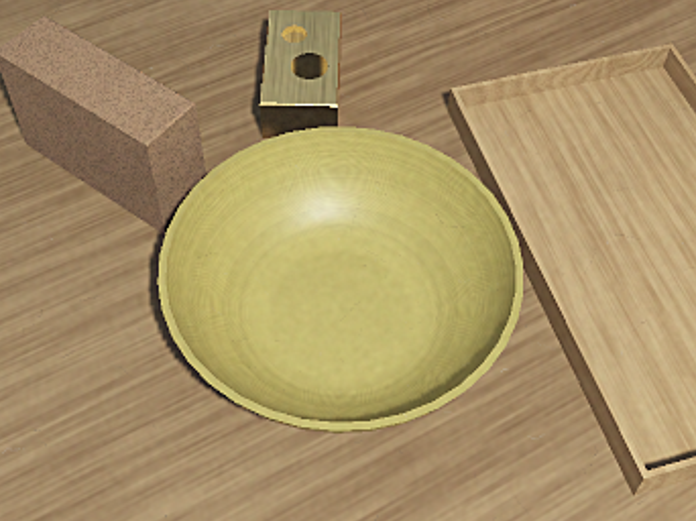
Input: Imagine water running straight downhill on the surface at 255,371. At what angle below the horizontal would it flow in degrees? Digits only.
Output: 36
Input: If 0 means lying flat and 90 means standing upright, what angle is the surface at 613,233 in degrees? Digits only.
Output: 0
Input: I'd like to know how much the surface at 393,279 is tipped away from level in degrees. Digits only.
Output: 1
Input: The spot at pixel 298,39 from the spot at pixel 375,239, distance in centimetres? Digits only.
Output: 12
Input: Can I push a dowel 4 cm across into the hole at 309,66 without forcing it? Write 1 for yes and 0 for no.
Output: 0
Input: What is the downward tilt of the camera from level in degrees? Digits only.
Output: 55
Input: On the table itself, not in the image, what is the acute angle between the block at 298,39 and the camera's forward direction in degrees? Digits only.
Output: 0
